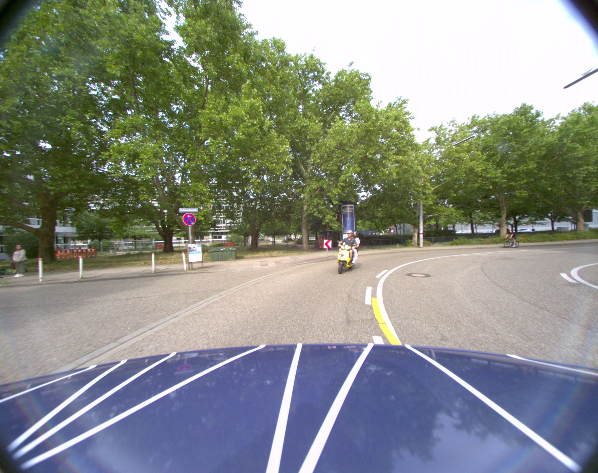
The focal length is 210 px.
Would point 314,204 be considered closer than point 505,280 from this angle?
No

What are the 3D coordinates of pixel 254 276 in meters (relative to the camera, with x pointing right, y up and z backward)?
(-1.90, -1.56, -8.68)

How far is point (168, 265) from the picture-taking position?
13.2m

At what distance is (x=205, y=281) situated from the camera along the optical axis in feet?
27.3

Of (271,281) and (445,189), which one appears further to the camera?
(445,189)

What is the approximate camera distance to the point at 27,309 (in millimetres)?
5371

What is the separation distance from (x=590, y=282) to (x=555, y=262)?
5125 millimetres

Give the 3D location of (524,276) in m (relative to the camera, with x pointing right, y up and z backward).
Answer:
(7.88, -1.33, -7.39)

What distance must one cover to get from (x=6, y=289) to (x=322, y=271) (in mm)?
11980

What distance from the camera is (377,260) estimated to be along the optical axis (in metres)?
13.0

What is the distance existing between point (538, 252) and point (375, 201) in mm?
12475

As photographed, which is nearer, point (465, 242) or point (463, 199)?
point (465, 242)

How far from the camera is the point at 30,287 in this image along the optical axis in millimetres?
7937

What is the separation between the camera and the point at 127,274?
1042 centimetres

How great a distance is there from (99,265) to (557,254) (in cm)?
2978

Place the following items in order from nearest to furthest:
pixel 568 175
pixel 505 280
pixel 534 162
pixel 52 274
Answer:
pixel 505 280 < pixel 52 274 < pixel 534 162 < pixel 568 175

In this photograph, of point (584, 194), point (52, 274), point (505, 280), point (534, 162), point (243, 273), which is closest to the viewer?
point (505, 280)

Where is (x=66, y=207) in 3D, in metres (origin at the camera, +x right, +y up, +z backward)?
(-22.21, 2.95, -19.96)

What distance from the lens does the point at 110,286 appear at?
7.96 metres

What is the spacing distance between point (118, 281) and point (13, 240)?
2970 centimetres

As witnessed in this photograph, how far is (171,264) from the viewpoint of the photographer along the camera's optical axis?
1362 centimetres

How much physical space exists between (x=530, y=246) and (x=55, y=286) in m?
34.1

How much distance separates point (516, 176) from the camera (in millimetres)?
20781
